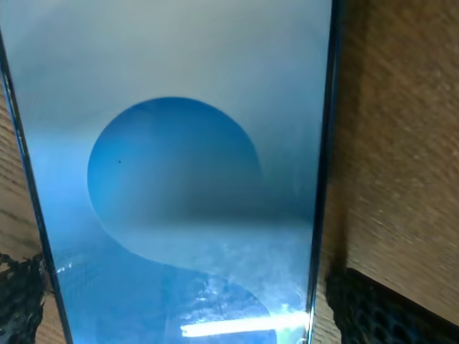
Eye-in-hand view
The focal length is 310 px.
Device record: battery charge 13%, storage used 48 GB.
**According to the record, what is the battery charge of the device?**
The battery charge is 13%.

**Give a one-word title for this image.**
Phone

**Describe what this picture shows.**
A device with a glossy blue screen lies on a brown wood-grain surface, with dark textured gripper fingers at the lower edges.

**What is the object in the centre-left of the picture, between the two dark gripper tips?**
A phone or similar flat-screened device

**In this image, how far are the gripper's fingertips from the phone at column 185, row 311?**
Approximately 10 millimeters

